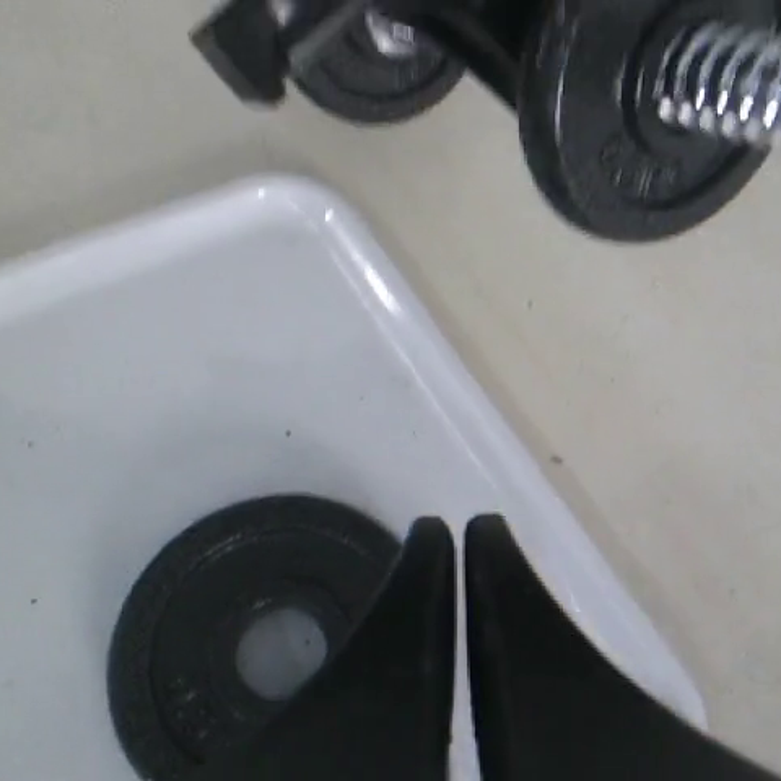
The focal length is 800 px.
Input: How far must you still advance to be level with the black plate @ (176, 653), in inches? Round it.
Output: 3 inches
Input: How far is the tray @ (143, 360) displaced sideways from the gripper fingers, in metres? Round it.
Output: left: 0.11 metres
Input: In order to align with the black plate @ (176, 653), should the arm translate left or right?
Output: left
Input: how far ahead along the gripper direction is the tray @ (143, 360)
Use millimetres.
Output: 161 millimetres
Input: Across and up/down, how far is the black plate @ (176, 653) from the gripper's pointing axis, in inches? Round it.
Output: left: 3 inches / down: 3 inches
